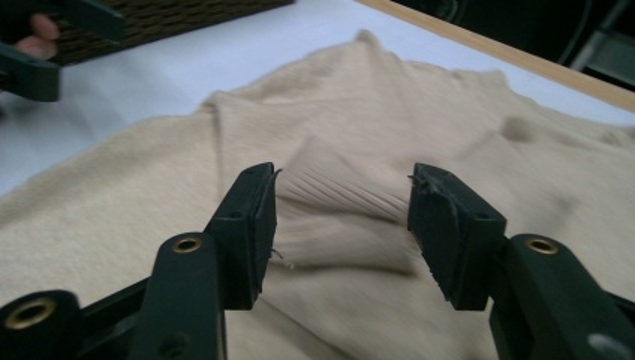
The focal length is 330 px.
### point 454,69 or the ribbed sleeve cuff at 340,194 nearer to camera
That's the ribbed sleeve cuff at 340,194.

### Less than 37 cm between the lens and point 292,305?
Yes.

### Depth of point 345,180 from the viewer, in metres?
Approximately 0.200 m.

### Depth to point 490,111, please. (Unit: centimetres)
29.4 cm.

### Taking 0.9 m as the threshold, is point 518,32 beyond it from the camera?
Yes.

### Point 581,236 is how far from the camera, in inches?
Somewhere near 8.4 in.

